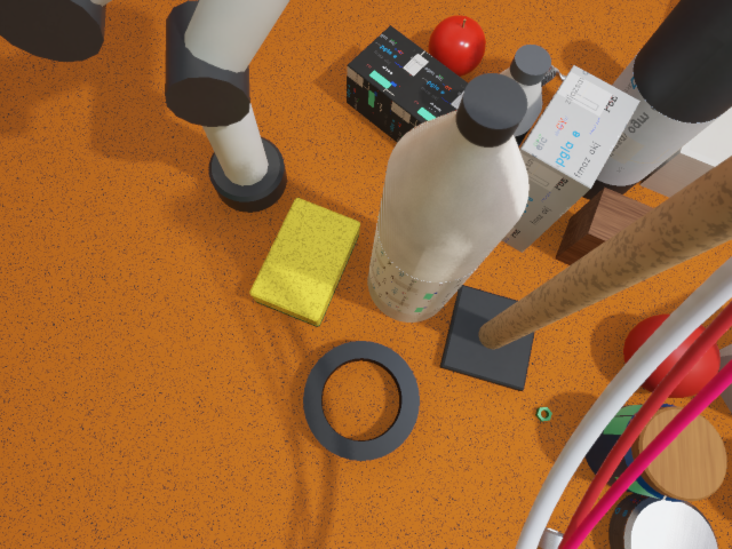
Query: distance from camera to the bottle at [448, 199]?
Result: 27.0 centimeters
Query: How far apart are the box at [569, 150] and the bottle at [448, 199] in real space, point to point?
Result: 18.5 centimeters
Query: From where the camera stands, is the spot at pixel [702, 146] or the spot at pixel [591, 145] closer?
Result: the spot at pixel [591, 145]
Query: Which is closer: the spot at pixel [723, 342], the box at [569, 150]?
Result: the box at [569, 150]
Query: I'd like to know which is nearer the camera: the jar at [676, 466] or the spot at pixel [419, 352].
Result: the jar at [676, 466]
Query: Is it the spot at pixel [558, 484] or the spot at pixel [297, 217] that's farther from the camera?
Result: the spot at pixel [297, 217]
Query: At what distance from the camera does the spot at pixel [143, 124] appear?
Result: 56.6 centimeters
Query: Distance, the jar at [676, 466] to the spot at pixel [723, 342]?
Result: 20.3 centimeters
